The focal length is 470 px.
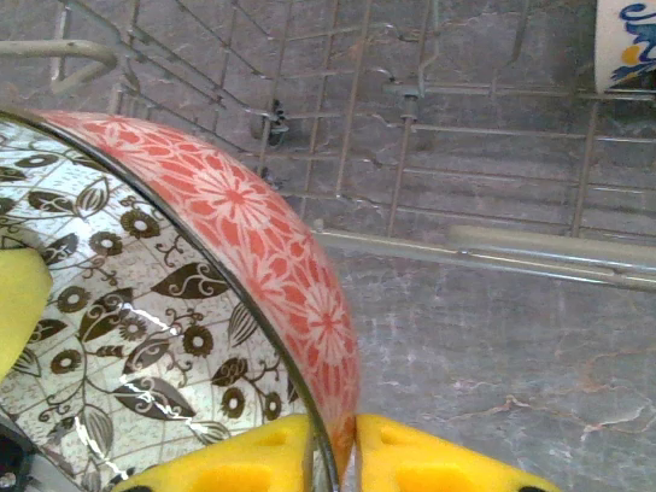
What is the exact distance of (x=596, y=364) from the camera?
0.29 m

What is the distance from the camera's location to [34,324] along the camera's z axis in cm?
12.9

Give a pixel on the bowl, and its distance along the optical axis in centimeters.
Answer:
(124, 276), 14.3 centimeters

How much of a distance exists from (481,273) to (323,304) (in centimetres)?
25.5

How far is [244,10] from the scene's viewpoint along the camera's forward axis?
1.315ft

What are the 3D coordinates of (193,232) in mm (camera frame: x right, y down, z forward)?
(-20, -2, 69)

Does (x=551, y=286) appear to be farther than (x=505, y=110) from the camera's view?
No

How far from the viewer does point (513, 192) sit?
1.035 ft

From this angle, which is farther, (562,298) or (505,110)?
(505,110)

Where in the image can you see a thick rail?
[569,249]

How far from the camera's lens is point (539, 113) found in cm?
31.5

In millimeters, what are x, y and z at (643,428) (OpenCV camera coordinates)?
(190, 110, 276)

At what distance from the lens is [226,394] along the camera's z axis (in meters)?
0.14

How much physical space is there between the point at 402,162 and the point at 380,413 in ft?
0.59

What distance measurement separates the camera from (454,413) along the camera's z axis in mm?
314

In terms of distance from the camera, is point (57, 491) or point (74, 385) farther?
point (57, 491)

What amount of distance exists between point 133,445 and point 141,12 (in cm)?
42.7

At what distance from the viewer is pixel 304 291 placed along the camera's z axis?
3.17 inches

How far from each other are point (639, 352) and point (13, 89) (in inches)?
23.75
